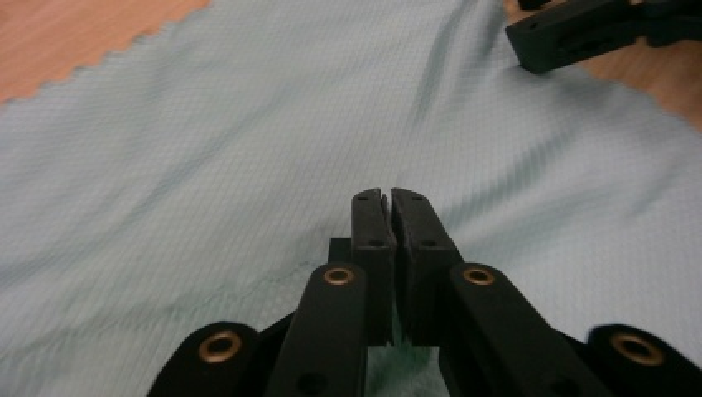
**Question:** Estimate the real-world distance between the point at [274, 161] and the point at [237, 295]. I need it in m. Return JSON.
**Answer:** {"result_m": 0.051}

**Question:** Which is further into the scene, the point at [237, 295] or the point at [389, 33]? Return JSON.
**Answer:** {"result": "point at [389, 33]"}

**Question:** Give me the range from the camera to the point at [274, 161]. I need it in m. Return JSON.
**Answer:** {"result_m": 0.139}

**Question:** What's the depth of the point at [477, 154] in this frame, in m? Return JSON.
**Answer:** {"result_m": 0.139}

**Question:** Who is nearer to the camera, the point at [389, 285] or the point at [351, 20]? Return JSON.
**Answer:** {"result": "point at [389, 285]"}

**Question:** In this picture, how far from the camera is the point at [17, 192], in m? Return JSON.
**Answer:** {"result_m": 0.135}

